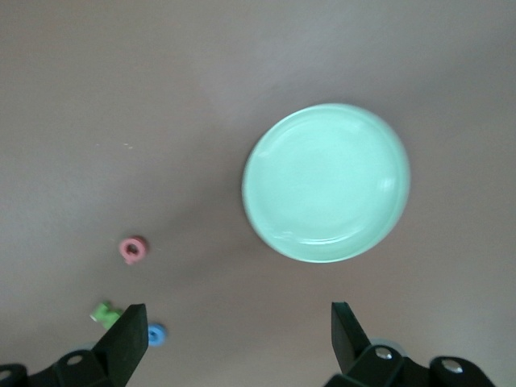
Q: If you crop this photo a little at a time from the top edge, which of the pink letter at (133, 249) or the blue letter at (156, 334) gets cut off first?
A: the pink letter
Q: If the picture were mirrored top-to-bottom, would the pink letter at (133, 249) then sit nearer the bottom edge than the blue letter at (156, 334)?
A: yes
